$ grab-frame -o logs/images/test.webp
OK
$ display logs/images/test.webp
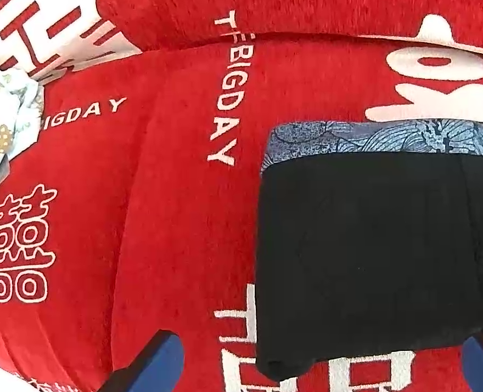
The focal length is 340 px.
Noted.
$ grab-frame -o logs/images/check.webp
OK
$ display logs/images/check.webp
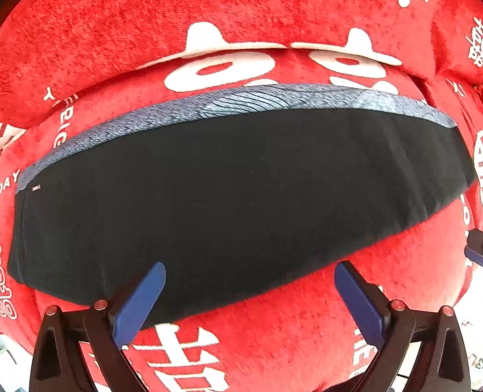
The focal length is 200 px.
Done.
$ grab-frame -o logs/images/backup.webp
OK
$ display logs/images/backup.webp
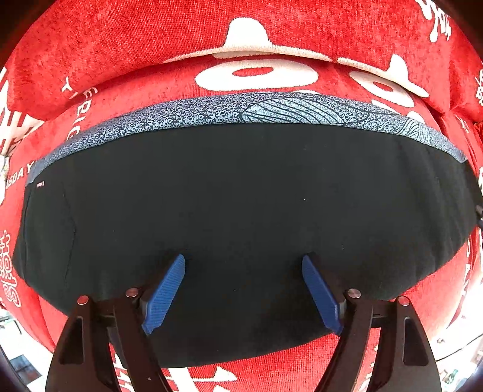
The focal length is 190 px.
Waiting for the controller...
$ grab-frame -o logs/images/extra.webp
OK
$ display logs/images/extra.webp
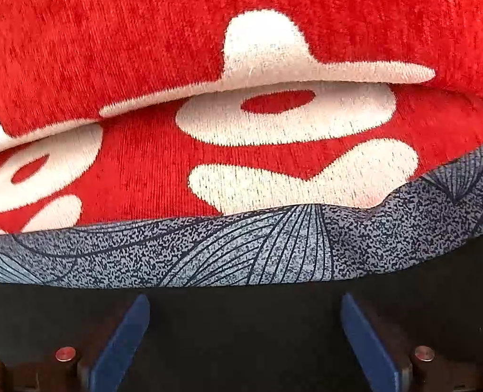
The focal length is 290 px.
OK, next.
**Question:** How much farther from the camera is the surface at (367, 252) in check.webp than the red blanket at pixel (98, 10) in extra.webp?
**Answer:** 5.8 centimetres

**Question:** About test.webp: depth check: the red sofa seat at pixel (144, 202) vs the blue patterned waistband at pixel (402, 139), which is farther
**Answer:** The red sofa seat

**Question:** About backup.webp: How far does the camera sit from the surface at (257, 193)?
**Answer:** 12.2 centimetres

